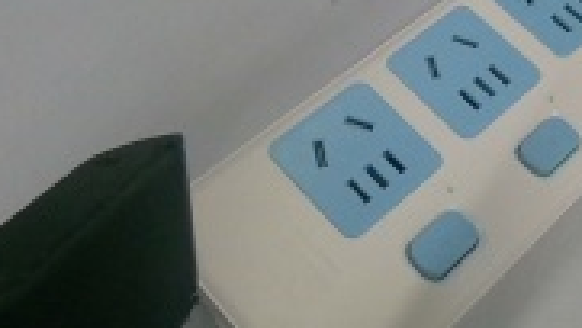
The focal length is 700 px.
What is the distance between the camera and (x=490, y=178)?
0.182 m

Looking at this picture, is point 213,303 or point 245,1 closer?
point 213,303

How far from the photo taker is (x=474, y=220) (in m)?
0.177

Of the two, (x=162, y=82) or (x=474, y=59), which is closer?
(x=474, y=59)

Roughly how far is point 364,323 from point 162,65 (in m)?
0.113

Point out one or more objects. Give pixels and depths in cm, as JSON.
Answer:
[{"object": "power strip", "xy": [461, 162], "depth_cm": 18.4}]

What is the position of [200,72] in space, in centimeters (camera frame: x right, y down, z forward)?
(-2.8, -3.0, 23.5)

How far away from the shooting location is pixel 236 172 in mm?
186

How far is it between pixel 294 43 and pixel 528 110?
0.086 meters

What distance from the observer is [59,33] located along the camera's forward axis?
0.797ft

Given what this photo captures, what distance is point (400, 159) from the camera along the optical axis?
185 mm

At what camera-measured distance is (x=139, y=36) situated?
9.50 inches

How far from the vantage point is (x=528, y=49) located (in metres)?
0.198

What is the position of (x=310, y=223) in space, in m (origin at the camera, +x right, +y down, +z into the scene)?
(0.005, 0.015, 0.180)

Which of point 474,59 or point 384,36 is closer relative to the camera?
point 474,59

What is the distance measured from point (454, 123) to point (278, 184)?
0.051 m

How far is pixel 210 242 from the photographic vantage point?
0.589ft
